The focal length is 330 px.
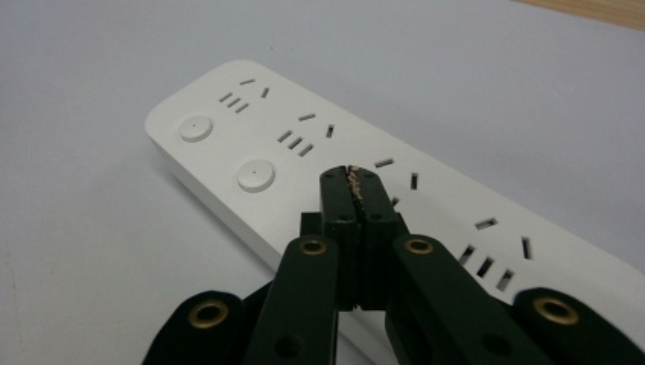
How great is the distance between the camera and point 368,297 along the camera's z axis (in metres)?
0.078

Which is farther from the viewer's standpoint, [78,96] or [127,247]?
[78,96]

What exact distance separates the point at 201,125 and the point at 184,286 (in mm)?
71

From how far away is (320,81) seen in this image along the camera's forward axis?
8.47 inches

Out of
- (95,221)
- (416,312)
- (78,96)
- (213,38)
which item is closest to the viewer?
(416,312)

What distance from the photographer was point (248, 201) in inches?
4.91

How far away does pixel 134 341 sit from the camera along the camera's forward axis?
0.418 feet

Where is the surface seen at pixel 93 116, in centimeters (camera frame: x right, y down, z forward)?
(-15.0, -4.3, 21.5)

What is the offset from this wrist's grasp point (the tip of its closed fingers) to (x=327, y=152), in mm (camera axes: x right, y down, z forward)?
(-6, -18, 23)

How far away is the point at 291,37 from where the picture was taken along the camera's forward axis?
25.1 centimetres

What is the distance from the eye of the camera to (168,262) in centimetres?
14.7

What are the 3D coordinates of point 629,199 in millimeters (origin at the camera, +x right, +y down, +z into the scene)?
(135, 8, 145)

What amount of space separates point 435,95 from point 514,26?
0.317 feet

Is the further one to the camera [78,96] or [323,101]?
[78,96]

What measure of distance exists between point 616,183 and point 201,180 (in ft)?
0.606

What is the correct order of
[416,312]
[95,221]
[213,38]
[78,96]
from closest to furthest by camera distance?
1. [416,312]
2. [95,221]
3. [78,96]
4. [213,38]

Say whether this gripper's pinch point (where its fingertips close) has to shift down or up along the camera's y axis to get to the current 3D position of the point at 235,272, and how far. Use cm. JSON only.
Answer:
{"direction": "down", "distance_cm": 3.2}

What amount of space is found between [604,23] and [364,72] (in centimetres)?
16.9

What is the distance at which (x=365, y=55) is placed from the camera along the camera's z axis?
22.8 centimetres

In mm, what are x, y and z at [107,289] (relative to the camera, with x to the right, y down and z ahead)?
(-92, 46, 141)

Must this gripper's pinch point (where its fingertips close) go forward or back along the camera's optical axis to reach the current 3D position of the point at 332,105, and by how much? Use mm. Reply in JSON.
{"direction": "forward", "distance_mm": 40}

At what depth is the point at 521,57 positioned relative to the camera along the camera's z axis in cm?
21.2

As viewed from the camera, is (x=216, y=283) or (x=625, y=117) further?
(x=625, y=117)

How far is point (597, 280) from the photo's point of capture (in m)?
0.096

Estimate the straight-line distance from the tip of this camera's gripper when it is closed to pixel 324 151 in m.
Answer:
0.031

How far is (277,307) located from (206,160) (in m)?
0.098

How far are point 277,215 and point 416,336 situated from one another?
0.067 metres
